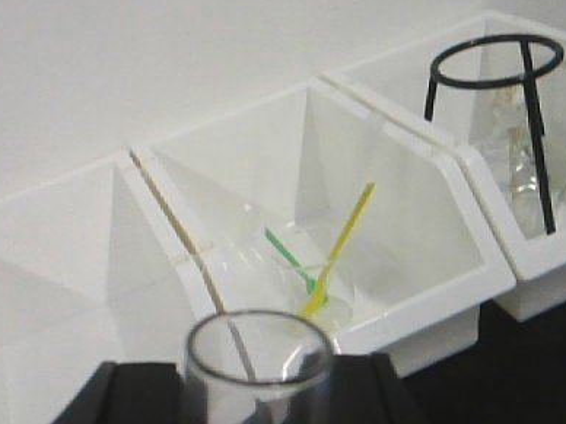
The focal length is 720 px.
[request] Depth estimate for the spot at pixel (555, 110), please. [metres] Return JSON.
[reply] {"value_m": 0.546}
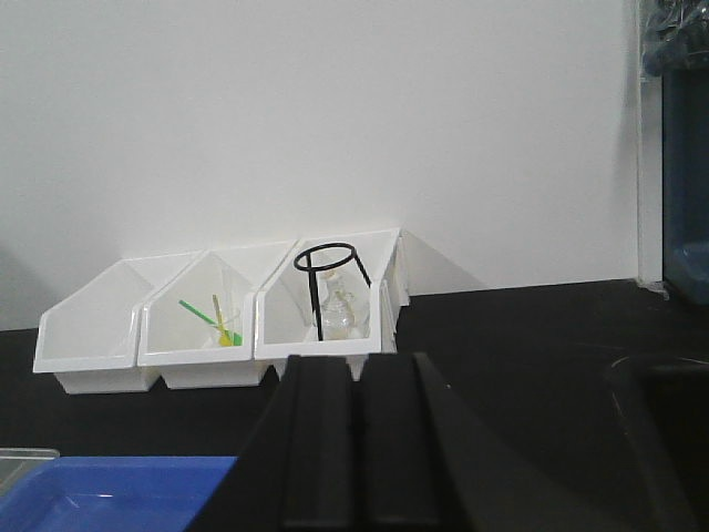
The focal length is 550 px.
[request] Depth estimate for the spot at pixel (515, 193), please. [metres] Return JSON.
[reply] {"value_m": 0.744}
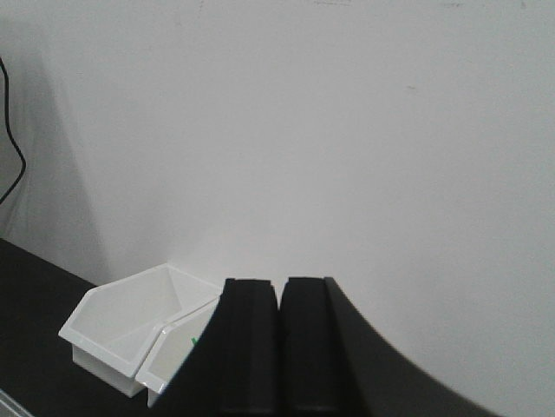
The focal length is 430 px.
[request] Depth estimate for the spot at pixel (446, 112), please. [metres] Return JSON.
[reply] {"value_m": 0.624}
